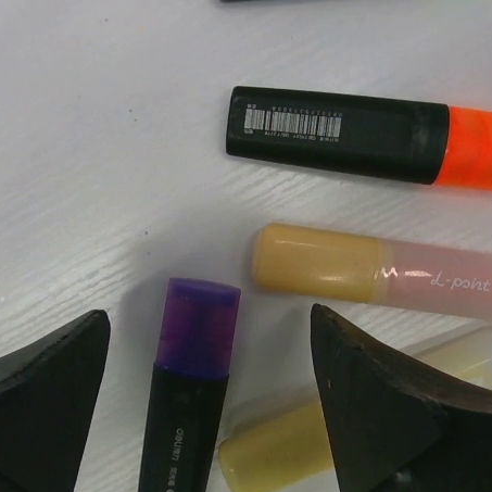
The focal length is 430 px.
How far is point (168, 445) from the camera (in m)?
0.15
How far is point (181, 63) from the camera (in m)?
0.16
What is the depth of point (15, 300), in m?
0.16
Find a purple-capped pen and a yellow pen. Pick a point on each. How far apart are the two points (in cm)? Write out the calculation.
Purple-capped pen: pixel (186, 429), depth ≈ 15.3 cm
Yellow pen: pixel (272, 456), depth ≈ 15.2 cm
Offset across the image ≈ 3.2 cm
Depth offset = 15.3 - 15.2 = 0.1 cm
Total distance = √(offset across the image² + depth offset²) = √(3.2² + 0.1²) = 3.2 cm
